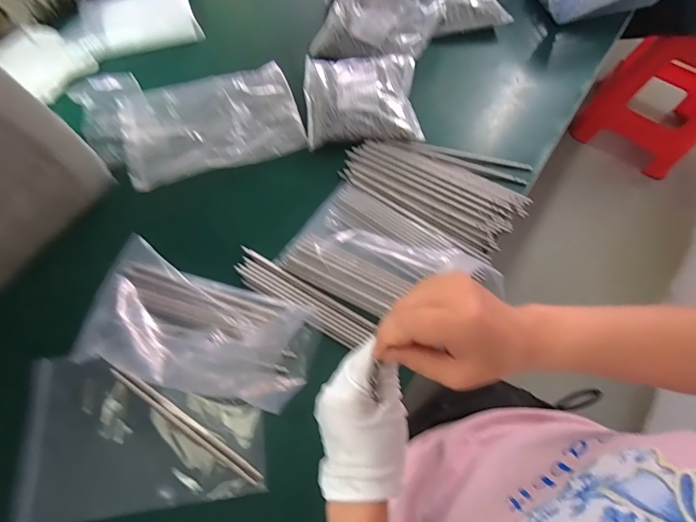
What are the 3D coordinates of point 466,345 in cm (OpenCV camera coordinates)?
(7.6, 5.4, 25.4)

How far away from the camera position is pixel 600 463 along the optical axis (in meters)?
0.244

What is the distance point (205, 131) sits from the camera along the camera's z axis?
2.212 ft

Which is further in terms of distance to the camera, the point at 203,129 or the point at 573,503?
the point at 203,129

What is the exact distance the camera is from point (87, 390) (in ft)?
1.685

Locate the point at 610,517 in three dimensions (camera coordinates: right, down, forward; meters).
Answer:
(0.131, 0.129, 0.199)

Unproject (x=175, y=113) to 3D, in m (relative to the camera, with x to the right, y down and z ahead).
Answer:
(-0.297, -0.255, 0.684)

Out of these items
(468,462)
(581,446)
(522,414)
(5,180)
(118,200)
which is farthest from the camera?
(118,200)

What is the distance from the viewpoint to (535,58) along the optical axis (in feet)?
2.583

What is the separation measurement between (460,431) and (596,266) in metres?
1.677

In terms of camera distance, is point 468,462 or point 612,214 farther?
point 612,214

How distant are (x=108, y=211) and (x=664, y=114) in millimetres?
2005

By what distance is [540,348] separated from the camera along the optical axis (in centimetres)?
28.2

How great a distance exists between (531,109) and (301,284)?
1.727 ft

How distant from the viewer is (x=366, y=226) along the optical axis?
0.620m

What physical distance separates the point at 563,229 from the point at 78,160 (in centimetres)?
176.8

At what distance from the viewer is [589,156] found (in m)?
1.542

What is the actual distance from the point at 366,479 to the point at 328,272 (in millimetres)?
329

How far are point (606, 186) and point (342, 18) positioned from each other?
1349 mm

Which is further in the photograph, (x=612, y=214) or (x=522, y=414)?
(x=612, y=214)

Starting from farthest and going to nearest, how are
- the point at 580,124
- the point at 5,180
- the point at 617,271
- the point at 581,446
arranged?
1. the point at 617,271
2. the point at 580,124
3. the point at 5,180
4. the point at 581,446

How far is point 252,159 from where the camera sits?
66.6 centimetres

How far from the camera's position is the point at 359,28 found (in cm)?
73.0
